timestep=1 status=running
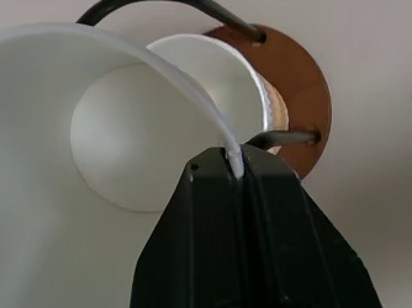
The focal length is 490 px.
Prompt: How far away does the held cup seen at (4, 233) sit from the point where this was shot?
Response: approx. 11.8 centimeters

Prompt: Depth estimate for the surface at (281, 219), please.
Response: approx. 7.1 centimeters

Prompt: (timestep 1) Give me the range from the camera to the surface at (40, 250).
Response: approx. 12.6 centimeters

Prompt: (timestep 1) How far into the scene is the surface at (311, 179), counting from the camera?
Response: approx. 27.1 centimeters

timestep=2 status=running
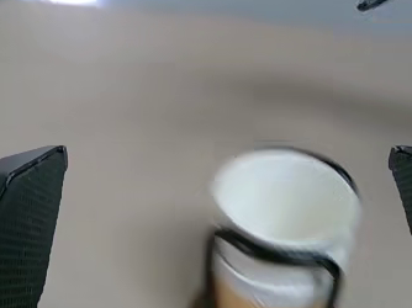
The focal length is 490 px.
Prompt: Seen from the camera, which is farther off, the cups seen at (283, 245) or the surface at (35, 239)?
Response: the cups seen at (283, 245)

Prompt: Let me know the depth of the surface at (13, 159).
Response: approx. 8.7 centimeters

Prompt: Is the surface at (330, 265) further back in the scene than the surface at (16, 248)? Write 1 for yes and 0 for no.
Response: 1

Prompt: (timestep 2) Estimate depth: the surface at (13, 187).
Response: approx. 7.4 centimeters

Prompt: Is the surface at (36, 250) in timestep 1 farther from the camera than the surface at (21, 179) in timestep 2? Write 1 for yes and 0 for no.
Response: 1

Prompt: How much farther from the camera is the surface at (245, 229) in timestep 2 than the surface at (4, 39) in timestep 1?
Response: 15.5 centimeters

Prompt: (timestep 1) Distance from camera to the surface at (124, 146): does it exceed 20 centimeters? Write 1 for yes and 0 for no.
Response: 0

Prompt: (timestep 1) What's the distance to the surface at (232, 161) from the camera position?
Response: approx. 8.7 centimeters

